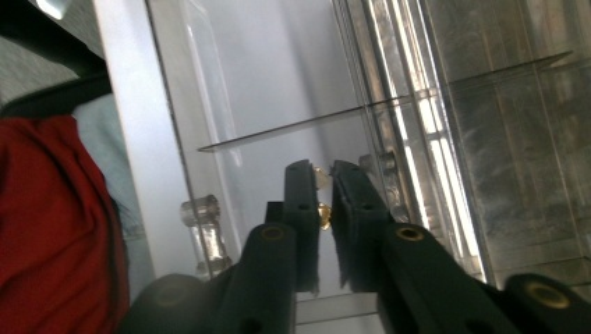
**Question:** Which is farther away in this picture, the surface at (259, 196) or the surface at (31, 176)?
**Answer:** The surface at (31, 176)

**Question:** Please report how much more distance separates the camera from the surface at (35, 82) than from the surface at (574, 210). Give it in cm. Don't use digits.
**Answer:** Seventy-eight centimetres

**Question:** Depth check: which is nearer the camera, the surface at (336, 260) or the surface at (113, 156)?
**Answer:** The surface at (336, 260)

**Question:** Distance between the surface at (574, 210) and the surface at (35, 82) please
Give it in cm. Don't use digits.
**Answer:** One hundred twenty-nine centimetres

**Question:** what is distance between the surface at (259, 196) and the surface at (113, 156)
Give it in cm. Don't use digits.
**Answer:** Twenty-one centimetres

**Question:** distance camera the surface at (335, 320)
Give it in cm. Don't use digits.
**Answer:** Twenty centimetres

